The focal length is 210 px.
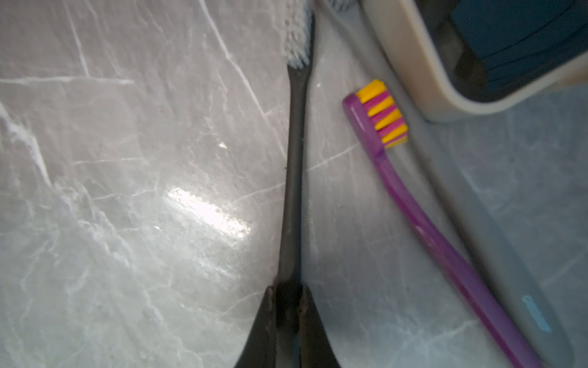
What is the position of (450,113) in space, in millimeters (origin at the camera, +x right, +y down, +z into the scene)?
(55, -21, 70)

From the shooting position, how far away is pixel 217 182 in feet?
0.30

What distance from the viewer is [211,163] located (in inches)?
3.59

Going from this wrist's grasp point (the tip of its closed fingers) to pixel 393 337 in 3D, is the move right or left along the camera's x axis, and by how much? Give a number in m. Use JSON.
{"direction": "right", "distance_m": 0.050}

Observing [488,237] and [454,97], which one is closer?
[454,97]

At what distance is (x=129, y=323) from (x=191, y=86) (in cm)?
11.5

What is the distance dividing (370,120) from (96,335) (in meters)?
0.17

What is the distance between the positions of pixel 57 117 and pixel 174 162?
5.7cm

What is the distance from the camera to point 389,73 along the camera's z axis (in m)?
0.08

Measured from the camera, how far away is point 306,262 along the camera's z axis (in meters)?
0.10

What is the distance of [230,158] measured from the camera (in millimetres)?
90

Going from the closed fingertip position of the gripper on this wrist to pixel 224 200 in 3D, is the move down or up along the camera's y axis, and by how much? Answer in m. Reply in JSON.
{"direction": "up", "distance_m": 0.042}

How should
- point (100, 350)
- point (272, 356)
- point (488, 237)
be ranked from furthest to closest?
point (100, 350)
point (488, 237)
point (272, 356)

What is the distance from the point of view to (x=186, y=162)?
3.62 inches

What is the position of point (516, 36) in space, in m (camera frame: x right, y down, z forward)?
(0.084, -0.049, 0.075)

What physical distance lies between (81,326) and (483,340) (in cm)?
19.9

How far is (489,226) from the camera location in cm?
8.6

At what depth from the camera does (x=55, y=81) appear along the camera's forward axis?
0.09m

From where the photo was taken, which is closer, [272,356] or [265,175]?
[272,356]

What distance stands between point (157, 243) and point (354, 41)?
0.12 meters

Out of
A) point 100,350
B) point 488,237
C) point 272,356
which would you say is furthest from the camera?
point 100,350

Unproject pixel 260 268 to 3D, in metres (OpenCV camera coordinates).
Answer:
(-0.013, 0.039, 0.097)

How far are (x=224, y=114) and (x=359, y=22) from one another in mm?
63

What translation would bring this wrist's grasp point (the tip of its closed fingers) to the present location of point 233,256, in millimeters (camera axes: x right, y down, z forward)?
(-26, -17, 2)

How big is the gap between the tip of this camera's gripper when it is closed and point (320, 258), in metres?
0.02

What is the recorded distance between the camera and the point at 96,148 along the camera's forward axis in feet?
0.31

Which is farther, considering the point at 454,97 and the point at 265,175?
the point at 265,175
